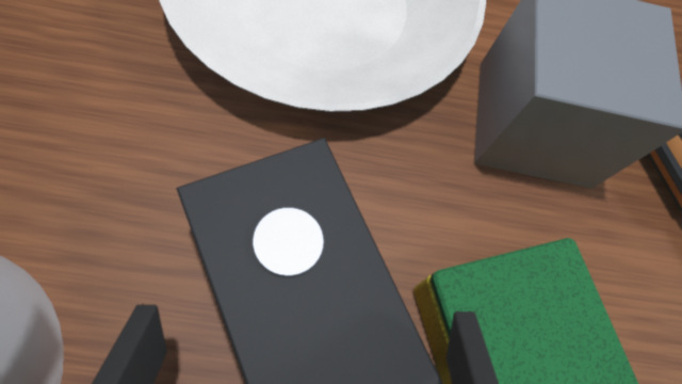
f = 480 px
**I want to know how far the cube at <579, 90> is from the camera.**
Approx. 167mm

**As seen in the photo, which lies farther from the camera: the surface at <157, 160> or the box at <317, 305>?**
The surface at <157, 160>

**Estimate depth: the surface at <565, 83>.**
Approx. 167mm

